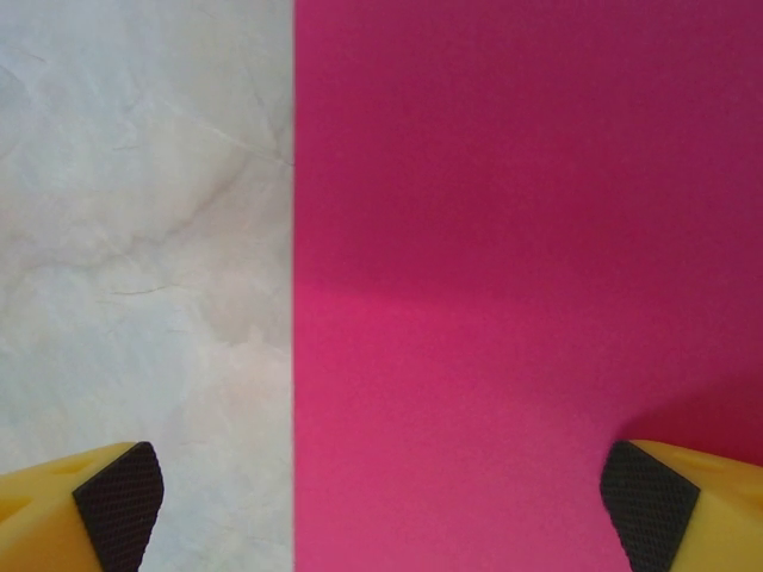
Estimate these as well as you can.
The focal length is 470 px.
What's the horizontal offset of the pink paper located at <528, 267> from the tool tip in this view? In millimeters, please. Maybe 28 mm right.
Project the fingertip-to-pink paper located at <528, 267> vector onto the approach axis: how long is it? In millimeters, please. Something like 16 mm.
